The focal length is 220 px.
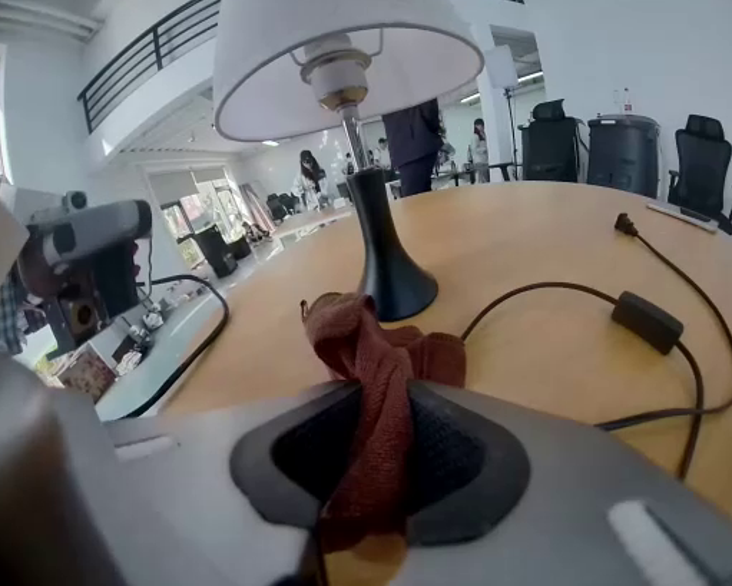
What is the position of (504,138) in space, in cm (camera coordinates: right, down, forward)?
(155.1, -174.2, 178.8)

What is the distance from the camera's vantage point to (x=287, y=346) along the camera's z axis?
8.65 inches

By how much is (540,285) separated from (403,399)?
0.173 meters

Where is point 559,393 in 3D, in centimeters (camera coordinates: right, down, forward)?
(11.2, 6.2, 9.4)

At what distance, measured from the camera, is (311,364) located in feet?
0.618

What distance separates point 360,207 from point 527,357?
18.4cm

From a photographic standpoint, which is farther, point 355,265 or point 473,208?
point 473,208

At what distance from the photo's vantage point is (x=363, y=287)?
234 mm

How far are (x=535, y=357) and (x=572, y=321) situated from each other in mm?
50

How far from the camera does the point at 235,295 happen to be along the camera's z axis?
15.15 inches

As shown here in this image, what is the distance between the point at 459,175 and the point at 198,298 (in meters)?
3.942

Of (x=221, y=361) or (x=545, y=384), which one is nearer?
(x=545, y=384)

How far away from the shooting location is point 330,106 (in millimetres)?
143

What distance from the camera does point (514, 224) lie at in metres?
0.294

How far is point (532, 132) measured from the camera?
107.3cm

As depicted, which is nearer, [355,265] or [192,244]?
[355,265]

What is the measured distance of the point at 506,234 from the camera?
0.275 m

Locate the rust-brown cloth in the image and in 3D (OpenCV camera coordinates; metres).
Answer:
[378, 387], at (0.006, 0.046, 0.101)
